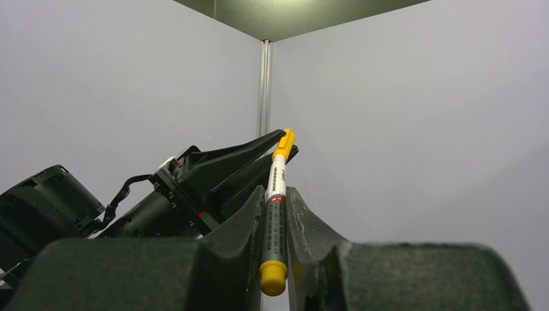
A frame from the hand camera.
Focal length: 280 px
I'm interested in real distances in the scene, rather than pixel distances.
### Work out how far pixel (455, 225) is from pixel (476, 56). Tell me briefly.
Roughly 373 millimetres.

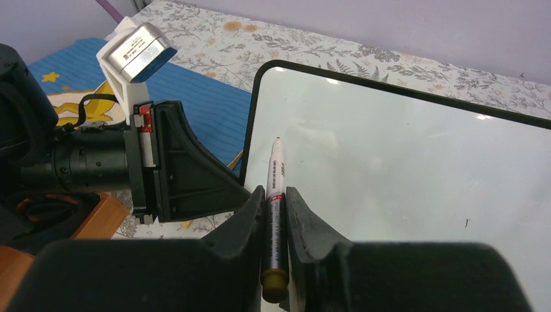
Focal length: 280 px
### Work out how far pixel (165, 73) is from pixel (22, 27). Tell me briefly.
Roughly 266 millimetres.

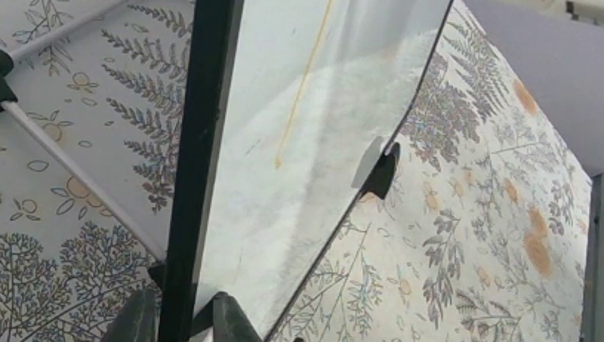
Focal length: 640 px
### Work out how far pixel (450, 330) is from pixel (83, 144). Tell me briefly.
Roughly 247 millimetres.

